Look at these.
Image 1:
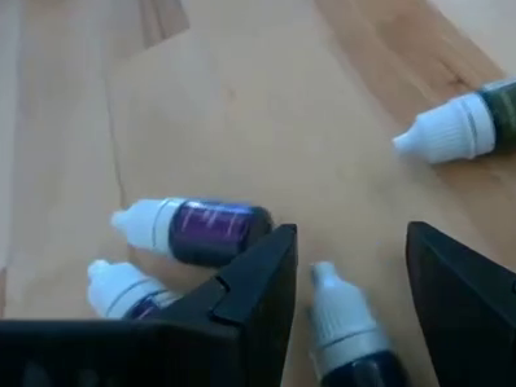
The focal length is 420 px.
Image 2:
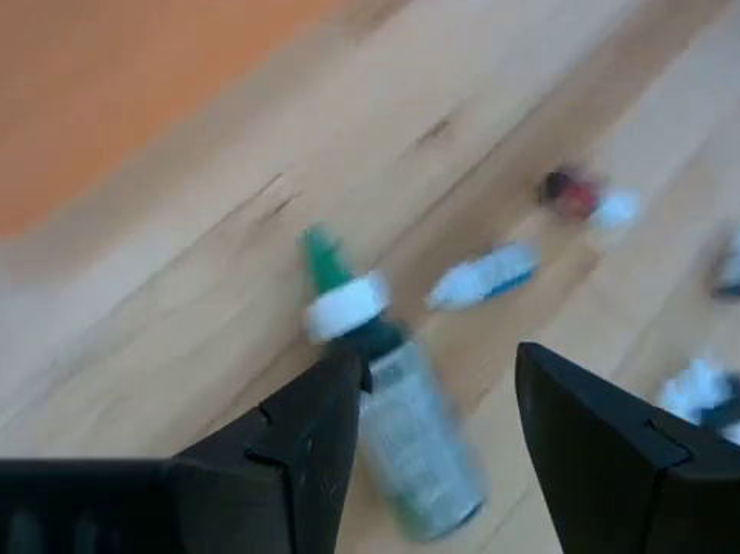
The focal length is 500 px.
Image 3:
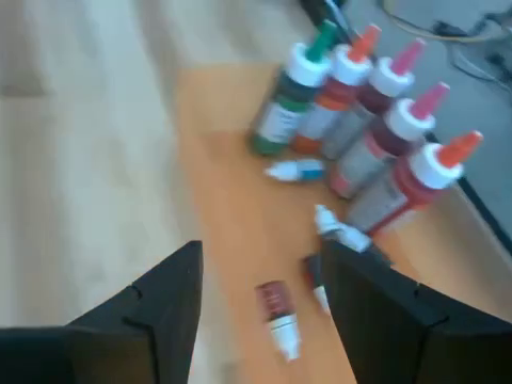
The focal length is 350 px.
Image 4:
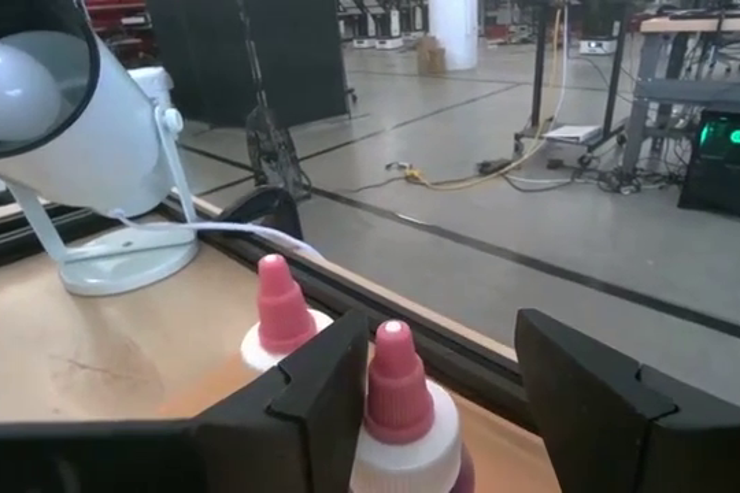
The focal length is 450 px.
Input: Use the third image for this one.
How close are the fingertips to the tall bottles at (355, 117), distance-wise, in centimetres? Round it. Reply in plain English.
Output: It's 21 centimetres.
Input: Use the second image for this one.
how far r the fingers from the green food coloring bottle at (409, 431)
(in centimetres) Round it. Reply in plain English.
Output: Looks like 7 centimetres.
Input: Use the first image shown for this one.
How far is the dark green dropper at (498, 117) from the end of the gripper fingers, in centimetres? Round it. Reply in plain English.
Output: Approximately 5 centimetres.
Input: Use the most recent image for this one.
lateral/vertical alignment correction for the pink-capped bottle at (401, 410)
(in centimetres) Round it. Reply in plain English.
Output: Translate 1 centimetre left and 1 centimetre down.
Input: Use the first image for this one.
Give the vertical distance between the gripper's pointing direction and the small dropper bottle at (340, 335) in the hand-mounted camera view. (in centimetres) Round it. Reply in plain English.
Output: Nudge it 1 centimetre down.
